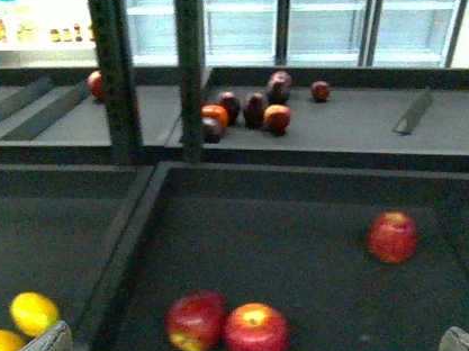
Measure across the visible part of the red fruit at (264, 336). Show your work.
Real size ≈ 8.4 cm
Edges: (224, 336), (288, 336)
Size in pixels = 288 - 224 = 64 px
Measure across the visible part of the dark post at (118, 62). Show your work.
Real size ≈ 6.0 cm
Edges: (99, 66), (130, 61)
Size in pixels = √((130 - 99)² + (66 - 61)²) = 31 px
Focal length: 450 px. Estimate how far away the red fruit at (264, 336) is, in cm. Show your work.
Distance from the camera = focal length × real size / size in pixels = 450 × 8.4 / 64 = 59.1 cm
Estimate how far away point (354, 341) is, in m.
0.641
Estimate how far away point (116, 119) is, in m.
0.916
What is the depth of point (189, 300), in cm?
62.8
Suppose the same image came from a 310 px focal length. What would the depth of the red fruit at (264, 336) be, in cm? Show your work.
Distance from the camera = focal length × real size / size in pixels = 310 × 8.4 / 64 = 40.7 cm
